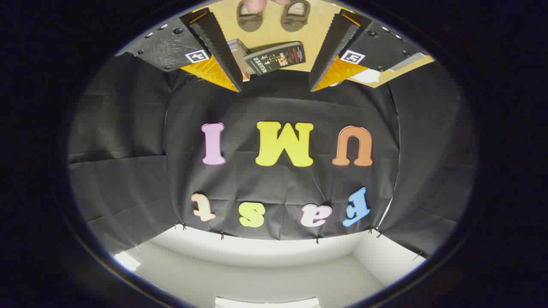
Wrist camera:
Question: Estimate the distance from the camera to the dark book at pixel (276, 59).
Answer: The distance between the lens and the dark book at pixel (276, 59) is 49.0 centimetres.

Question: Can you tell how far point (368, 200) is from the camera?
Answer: The camera is separated from point (368, 200) by 90.0 centimetres.

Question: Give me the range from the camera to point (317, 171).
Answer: From the lens, point (317, 171) is about 85.2 centimetres away.

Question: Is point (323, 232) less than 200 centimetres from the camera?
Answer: yes

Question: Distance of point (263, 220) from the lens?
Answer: The camera sees point (263, 220) at a depth of 88.6 centimetres.

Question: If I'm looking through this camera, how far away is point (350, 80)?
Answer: The distance between the lens and point (350, 80) is 75.8 centimetres.

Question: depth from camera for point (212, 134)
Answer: Measured from the camera, point (212, 134) is 81.3 centimetres away.

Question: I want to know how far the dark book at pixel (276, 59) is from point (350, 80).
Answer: Measured in 3D, the distance from the dark book at pixel (276, 59) to point (350, 80) is 64.1 centimetres.

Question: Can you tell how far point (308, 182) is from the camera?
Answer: From the lens, point (308, 182) is about 85.6 centimetres away.

